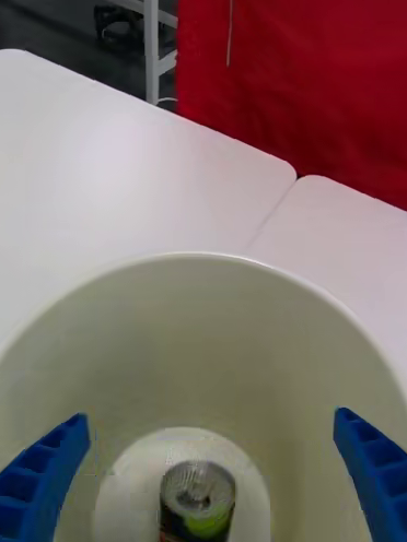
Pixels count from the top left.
Query: Quick check: how far is the can at (194, 541) from the point at (93, 370) (m)? Answer in JSON.
Result: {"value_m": 0.132}
Query: Hey, which is nearer the camera, the point at (311, 121) or the can at (194, 541)? Answer in JSON.
Result: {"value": "can at (194, 541)"}
Query: Find the real distance, not the image one, between the point at (73, 167) and the point at (217, 258). Use m. Answer in JSON.
Result: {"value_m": 0.457}
Query: Depth estimate for the point at (69, 299), please. Use m. Answer in JSON.
Result: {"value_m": 0.226}
Query: which is nearer, the point at (335, 31) or the point at (217, 258)
Answer in JSON.
Result: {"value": "point at (217, 258)"}
Query: Camera distance of the point at (103, 207) (m)? Answer in JSON.
Result: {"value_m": 0.589}
